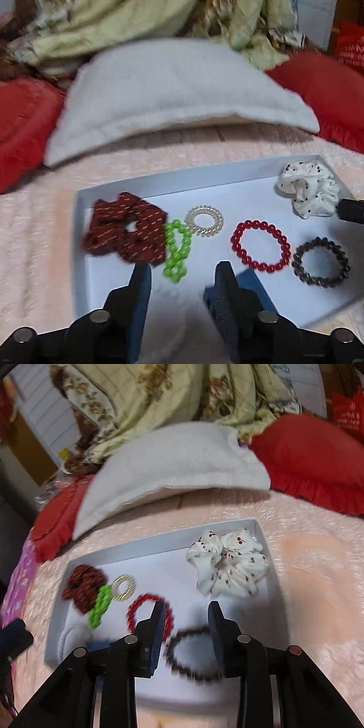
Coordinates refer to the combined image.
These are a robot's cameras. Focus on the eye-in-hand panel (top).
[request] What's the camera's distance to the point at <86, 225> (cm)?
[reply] 26.6 cm
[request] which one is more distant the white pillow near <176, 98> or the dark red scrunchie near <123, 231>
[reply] the white pillow
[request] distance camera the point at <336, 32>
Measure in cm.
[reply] 96.6 cm
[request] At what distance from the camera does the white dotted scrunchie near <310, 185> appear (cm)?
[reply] 27.4 cm
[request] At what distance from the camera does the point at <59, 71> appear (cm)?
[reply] 64.6 cm
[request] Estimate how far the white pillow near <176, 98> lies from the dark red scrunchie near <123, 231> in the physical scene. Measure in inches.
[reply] 7.9 in
